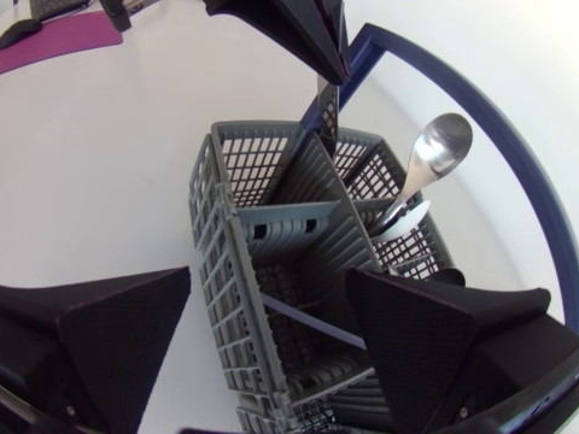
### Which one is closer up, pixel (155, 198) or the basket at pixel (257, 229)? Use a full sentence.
The nearer to the camera, of pixel (155, 198) and the basket at pixel (257, 229), is the basket at pixel (257, 229).

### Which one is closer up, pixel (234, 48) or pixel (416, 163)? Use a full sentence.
The nearer to the camera, of pixel (234, 48) and pixel (416, 163), is pixel (416, 163).

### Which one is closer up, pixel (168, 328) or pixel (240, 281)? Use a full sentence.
The nearer to the camera, of pixel (168, 328) and pixel (240, 281), is pixel (168, 328).

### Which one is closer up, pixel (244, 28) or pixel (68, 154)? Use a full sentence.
The nearer to the camera, of pixel (244, 28) and pixel (68, 154), is pixel (68, 154).

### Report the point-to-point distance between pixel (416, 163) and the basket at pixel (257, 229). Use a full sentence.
Between pixel (416, 163) and the basket at pixel (257, 229), the distance is 12.7 centimeters.

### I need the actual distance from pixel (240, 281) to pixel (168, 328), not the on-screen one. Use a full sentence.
The real-world distance between pixel (240, 281) and pixel (168, 328) is approximately 4.5 centimeters.

